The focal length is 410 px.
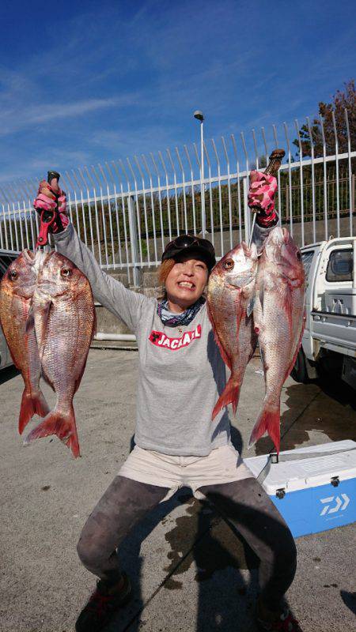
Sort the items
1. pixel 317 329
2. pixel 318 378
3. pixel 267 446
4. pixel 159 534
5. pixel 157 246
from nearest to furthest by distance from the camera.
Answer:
pixel 159 534, pixel 267 446, pixel 317 329, pixel 318 378, pixel 157 246

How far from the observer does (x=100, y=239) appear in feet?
35.8

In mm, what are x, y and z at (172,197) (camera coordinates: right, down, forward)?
(-123, -2850, 9719)

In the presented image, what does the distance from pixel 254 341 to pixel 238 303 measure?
0.24 meters

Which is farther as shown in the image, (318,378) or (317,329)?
(318,378)

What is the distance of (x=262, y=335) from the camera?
185cm

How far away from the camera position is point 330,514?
9.43 feet

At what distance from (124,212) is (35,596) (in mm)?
9031

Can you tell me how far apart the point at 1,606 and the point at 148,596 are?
2.82 feet

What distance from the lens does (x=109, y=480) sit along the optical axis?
375 cm

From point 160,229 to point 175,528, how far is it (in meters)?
7.96

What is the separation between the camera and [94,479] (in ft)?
12.5

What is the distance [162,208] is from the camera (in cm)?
1009

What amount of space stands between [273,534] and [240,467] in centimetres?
39

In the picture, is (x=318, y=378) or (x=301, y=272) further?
(x=318, y=378)

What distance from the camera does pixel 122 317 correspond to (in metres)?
2.61

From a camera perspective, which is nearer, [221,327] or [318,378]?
[221,327]

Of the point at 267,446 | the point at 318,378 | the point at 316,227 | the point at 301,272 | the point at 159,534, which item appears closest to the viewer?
the point at 301,272

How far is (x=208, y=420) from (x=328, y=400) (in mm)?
4091

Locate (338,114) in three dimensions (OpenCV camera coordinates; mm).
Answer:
(8238, -10394, 20875)

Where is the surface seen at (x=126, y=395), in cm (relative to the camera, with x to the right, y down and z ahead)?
(-82, 126, 644)

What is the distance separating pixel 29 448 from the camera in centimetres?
458

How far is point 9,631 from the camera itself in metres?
2.21
